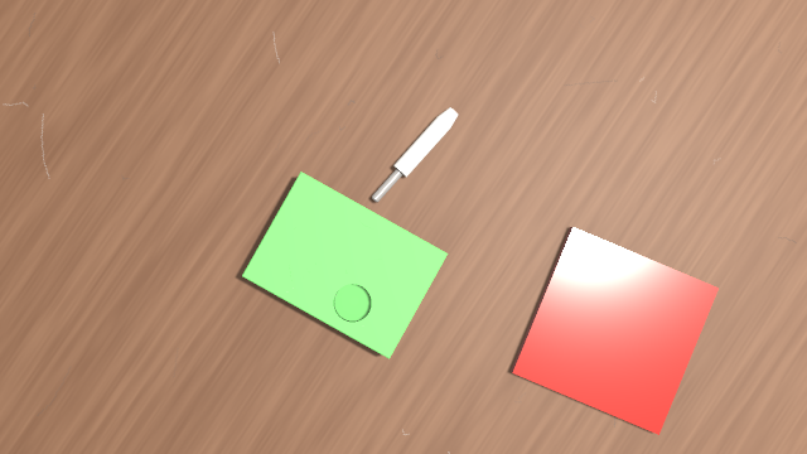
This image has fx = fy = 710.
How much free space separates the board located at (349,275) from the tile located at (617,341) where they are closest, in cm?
4.9 centimetres
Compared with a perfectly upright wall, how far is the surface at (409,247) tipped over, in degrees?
90 degrees
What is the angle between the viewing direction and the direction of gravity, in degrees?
2 degrees
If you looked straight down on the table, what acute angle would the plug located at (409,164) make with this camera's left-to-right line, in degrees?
48 degrees
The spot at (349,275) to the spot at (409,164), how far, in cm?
5.8 centimetres
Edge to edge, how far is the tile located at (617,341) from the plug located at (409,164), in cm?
7.3 centimetres
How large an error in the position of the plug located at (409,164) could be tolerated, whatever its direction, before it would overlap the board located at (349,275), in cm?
0.5 centimetres
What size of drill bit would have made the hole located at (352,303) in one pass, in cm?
1.7 centimetres
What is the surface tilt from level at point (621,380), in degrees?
0 degrees
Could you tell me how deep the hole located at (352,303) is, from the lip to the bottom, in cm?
0.4 centimetres
